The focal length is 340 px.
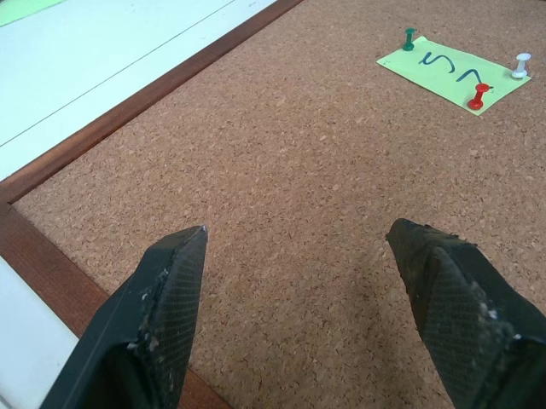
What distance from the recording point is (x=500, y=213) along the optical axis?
0.482 ft

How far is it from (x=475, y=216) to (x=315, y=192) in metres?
0.07

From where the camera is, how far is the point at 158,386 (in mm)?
65

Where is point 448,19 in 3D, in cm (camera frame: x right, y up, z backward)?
(13.6, 14.6, -25.5)

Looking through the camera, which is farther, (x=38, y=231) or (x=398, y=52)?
(x=398, y=52)

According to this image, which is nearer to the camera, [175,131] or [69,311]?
[69,311]

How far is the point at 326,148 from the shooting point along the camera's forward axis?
0.18 m

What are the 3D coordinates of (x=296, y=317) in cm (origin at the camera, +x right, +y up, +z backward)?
(0.9, -4.2, -12.7)

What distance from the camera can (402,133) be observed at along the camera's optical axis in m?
0.18

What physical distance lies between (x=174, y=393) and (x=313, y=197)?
107mm

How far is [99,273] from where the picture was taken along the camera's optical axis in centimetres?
14.5

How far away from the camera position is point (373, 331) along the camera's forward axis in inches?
4.77

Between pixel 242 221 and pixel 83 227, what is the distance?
0.08m

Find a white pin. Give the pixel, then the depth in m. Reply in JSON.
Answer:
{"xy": [522, 65], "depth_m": 0.197}

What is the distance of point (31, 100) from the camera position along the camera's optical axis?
24.9cm

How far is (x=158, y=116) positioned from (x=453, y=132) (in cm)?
17.3

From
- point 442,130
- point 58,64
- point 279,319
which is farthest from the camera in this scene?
point 58,64

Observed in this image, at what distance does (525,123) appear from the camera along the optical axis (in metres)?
0.18
